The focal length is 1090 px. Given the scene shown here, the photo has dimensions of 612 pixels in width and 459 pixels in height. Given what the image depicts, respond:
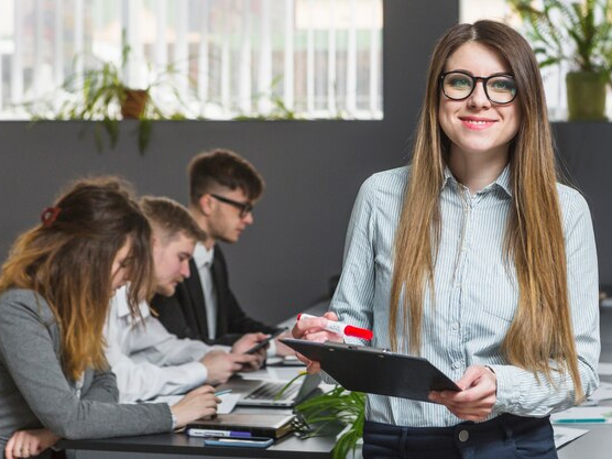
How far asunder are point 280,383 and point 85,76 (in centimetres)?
333

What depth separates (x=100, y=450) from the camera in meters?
2.56

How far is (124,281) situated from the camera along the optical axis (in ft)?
9.09

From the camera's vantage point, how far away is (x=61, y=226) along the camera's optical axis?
2.68m

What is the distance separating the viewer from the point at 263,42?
242 inches

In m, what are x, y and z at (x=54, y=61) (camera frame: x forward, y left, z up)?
(6.30, 1.45, 0.97)

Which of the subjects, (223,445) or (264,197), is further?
(264,197)

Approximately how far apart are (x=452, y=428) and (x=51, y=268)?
1.20m

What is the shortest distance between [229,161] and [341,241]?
127cm

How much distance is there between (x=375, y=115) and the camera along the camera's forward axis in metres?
6.06

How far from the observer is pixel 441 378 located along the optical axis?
64.5 inches

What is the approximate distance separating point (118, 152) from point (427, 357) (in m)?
4.48

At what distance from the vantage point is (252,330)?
4.98 m

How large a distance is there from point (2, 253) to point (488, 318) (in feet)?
15.6

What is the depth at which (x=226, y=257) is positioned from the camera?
6.05 metres

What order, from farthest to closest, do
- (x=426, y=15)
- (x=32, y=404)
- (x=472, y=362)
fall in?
(x=426, y=15) > (x=32, y=404) > (x=472, y=362)

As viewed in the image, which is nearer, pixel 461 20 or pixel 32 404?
pixel 32 404

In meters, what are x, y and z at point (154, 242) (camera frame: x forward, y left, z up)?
(3.68, 0.51, -0.04)

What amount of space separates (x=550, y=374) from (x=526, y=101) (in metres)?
0.45

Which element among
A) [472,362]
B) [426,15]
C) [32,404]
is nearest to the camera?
[472,362]

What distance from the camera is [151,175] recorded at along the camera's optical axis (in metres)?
6.07

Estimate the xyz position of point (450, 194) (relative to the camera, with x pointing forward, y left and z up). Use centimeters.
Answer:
(190, -25, 6)

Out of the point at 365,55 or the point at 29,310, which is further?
the point at 365,55
